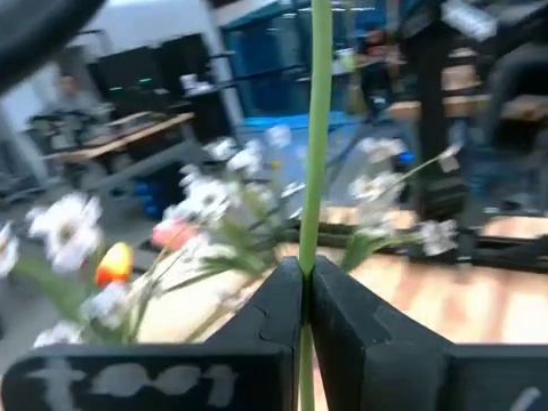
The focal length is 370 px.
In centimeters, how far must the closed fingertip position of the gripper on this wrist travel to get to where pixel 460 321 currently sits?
53.6

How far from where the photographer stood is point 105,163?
10.913 feet

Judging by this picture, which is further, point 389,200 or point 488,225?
point 488,225

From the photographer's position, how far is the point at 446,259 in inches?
26.56

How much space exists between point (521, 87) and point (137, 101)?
13.706ft

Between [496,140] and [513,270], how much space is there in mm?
497

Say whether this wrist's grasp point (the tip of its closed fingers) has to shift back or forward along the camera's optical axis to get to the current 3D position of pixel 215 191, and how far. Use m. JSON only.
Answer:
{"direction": "forward", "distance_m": 0.277}

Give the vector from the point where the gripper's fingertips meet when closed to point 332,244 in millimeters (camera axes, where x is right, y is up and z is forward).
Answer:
(122, -69, 722)

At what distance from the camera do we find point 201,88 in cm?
431.0

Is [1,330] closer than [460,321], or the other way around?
[460,321]

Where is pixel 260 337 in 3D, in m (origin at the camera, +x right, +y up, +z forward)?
(-0.002, -0.022, 0.061)

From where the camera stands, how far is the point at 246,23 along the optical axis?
5.148 meters

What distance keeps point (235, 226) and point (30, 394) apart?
16.25 inches

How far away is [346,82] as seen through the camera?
437.8 centimetres

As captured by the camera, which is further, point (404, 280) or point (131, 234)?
point (131, 234)

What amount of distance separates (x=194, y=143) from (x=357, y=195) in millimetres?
3774

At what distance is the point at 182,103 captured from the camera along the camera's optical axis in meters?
4.140

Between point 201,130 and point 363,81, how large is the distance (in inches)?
77.67

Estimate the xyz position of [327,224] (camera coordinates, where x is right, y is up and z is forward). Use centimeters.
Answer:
(12.9, -4.6, 89.8)

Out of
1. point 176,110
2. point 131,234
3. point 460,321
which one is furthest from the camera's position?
point 176,110

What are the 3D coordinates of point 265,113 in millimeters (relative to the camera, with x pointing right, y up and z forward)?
(-126, 1363, 5499)

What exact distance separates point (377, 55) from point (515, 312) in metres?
4.129

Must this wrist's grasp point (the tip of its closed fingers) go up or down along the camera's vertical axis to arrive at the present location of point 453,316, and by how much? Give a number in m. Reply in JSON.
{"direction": "down", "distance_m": 0.149}

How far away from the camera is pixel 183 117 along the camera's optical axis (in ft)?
12.681

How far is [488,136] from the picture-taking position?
227 mm

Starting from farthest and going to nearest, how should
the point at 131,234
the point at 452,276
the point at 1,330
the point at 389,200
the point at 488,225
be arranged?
the point at 131,234 > the point at 1,330 > the point at 488,225 > the point at 452,276 > the point at 389,200

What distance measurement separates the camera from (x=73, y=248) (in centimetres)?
24.6
